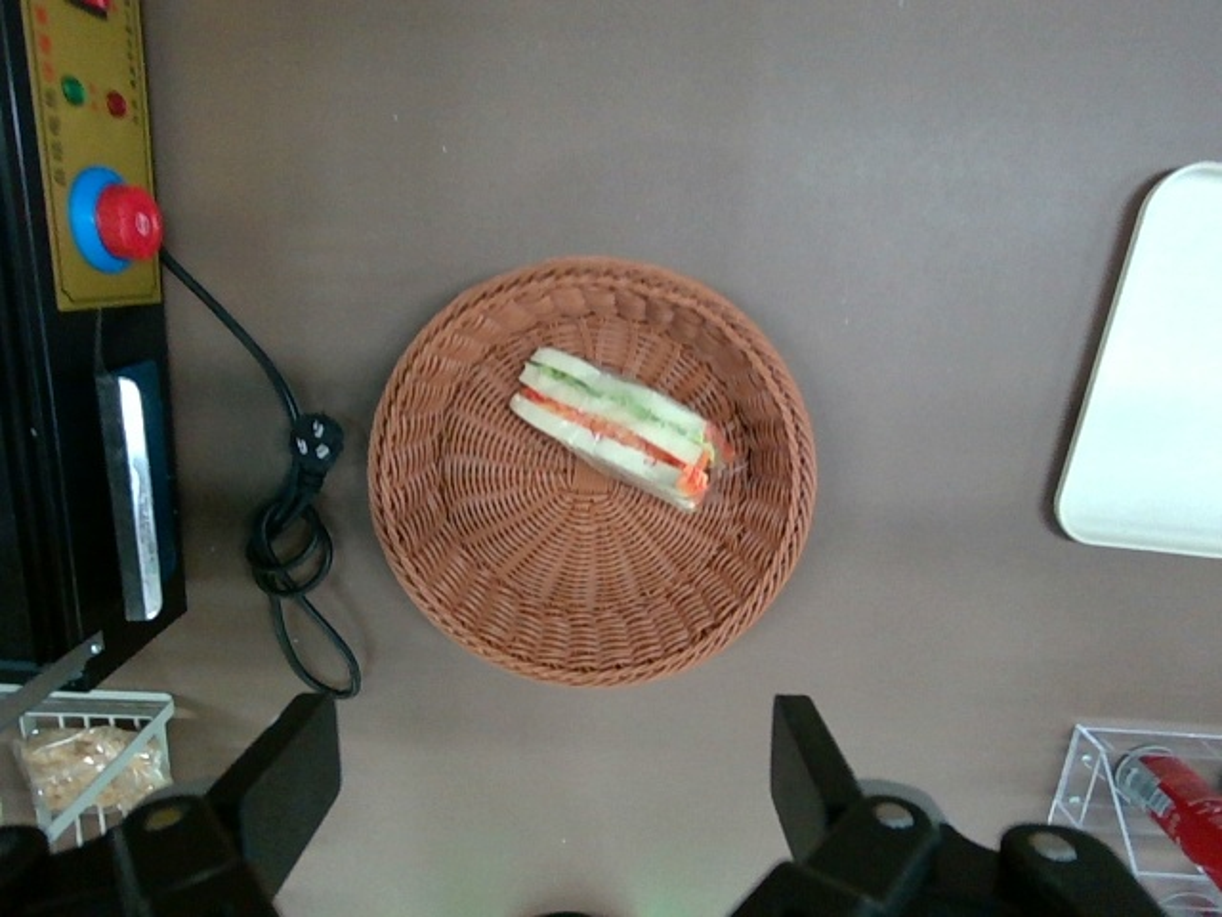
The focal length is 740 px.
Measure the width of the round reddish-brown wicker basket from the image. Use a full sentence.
The span of the round reddish-brown wicker basket from edge to edge is 29.0 cm.
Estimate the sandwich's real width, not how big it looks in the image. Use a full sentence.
From the image, the width of the sandwich is estimated at 5.5 cm.
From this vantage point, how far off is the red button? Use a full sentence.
From the viewpoint of this photo, the red button is 41.3 cm away.
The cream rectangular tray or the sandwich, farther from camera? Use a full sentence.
Between the cream rectangular tray and the sandwich, the more distant from the lens is the cream rectangular tray.
